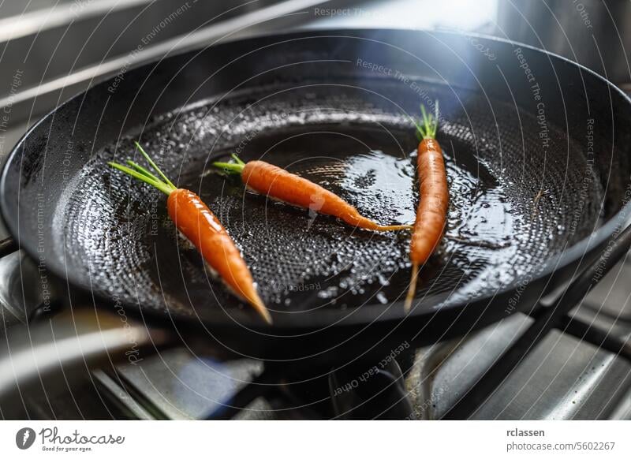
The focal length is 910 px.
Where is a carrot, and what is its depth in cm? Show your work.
Pixel: (428, 199)
Opposite edges: (408, 309), (436, 101)
Span in the image = √((436 - 408)² + (309 - 101)²) = 210 px
True span ≈ 9.0 cm
Distance = focal length · true span / span in the image = 910 · 9.0 / 210 = 39.0 cm
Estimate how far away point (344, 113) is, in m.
0.486
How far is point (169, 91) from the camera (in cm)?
47.7
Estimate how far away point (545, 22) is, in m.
0.516
